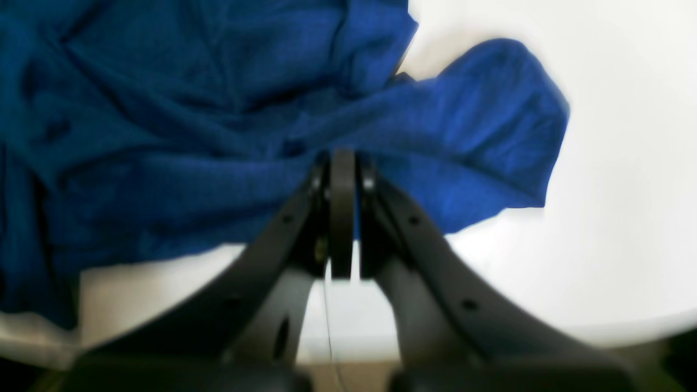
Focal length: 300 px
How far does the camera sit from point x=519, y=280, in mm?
241

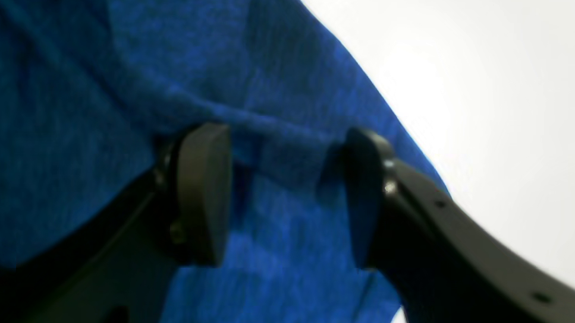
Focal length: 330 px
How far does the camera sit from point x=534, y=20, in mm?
147

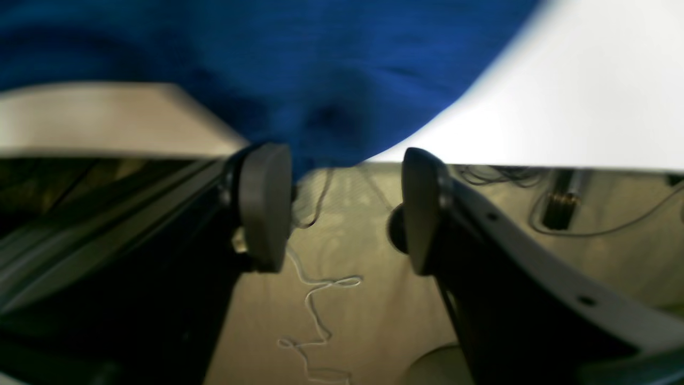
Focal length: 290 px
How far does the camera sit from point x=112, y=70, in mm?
166

